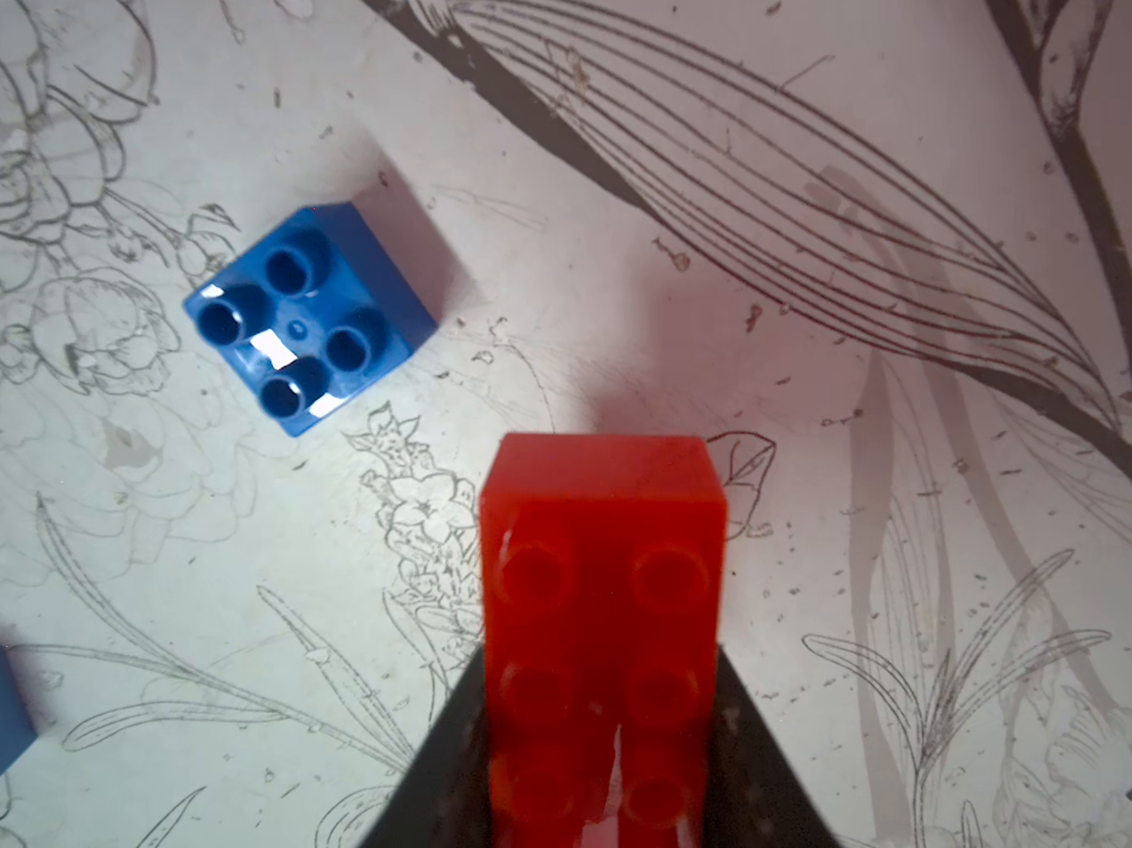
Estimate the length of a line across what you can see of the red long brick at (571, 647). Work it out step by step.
Actual size ≈ 3.0 cm
Edges: (485, 647), (717, 647)
Size in the image = 717 − 485 = 232 px
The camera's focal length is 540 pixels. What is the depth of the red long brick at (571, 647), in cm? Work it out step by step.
Depth = focal length × actual size ÷ size in the image = 540 × 3.0 ÷ 232 = 7.0 cm
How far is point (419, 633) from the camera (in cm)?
14.7
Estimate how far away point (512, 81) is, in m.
0.109
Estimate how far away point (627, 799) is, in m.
0.075
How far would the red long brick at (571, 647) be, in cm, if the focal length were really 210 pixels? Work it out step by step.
Depth = focal length × actual size ÷ size in the image = 210 × 3.0 ÷ 232 = 2.7 cm
